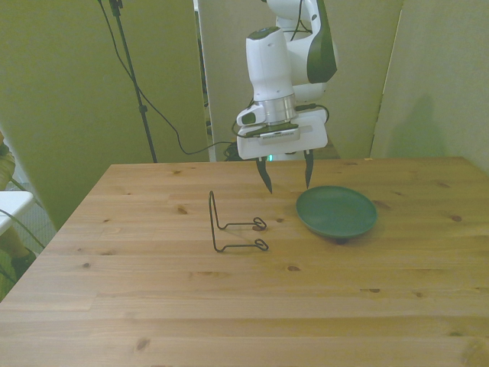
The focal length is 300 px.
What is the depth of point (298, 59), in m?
0.629
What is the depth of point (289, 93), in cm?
60.8
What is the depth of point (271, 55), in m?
0.570
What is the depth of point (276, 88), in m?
0.596
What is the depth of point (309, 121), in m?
0.636
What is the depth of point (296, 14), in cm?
74.0
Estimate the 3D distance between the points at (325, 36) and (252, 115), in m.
0.220
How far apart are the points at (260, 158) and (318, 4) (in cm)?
36.9
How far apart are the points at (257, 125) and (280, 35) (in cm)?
17.7
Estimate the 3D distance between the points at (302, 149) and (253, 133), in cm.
11.5
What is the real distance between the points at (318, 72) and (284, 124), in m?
0.128
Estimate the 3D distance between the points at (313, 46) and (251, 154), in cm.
25.8
